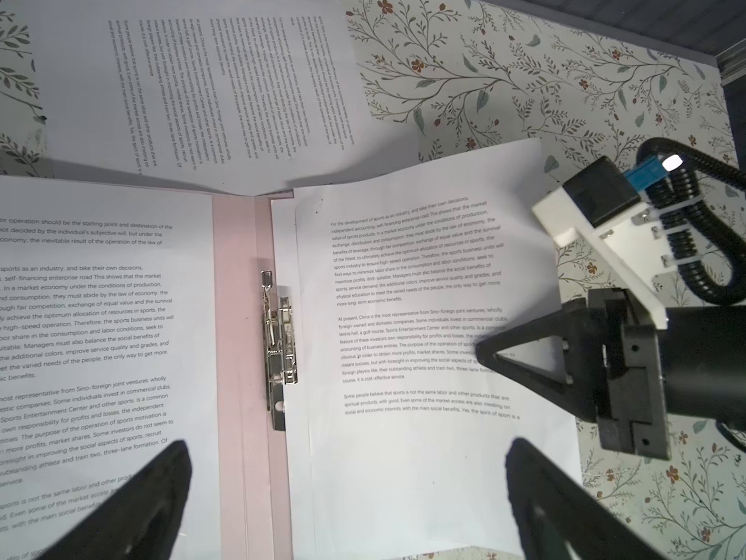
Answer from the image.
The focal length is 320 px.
**As a diptych made by cutting this image in two, which panel omits the pale pink folder, left or right?**
right

**With 12 o'clock as straight ahead, which is closer to the direction of the pale pink folder for a viewer in front of the camera looking back at it: 9 o'clock or 3 o'clock?**
3 o'clock

**After mirroring the image left-to-right, on which side of the gripper, left or right, would the metal clip sit?**
right

